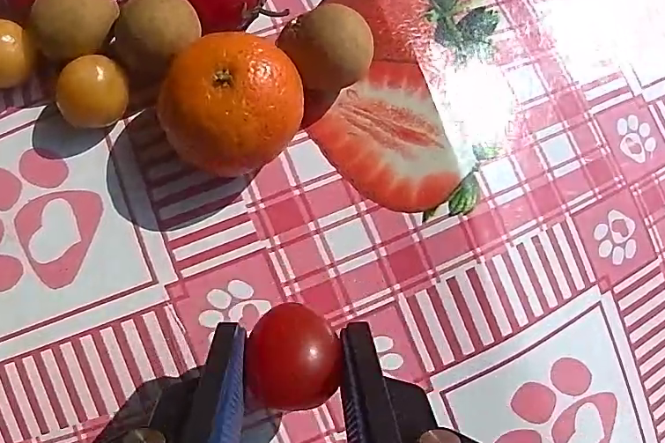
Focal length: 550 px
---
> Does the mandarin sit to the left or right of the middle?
left
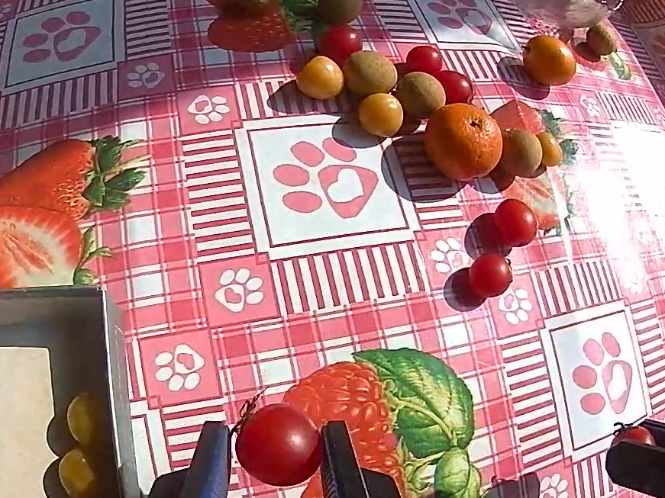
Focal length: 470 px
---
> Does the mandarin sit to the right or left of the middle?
right
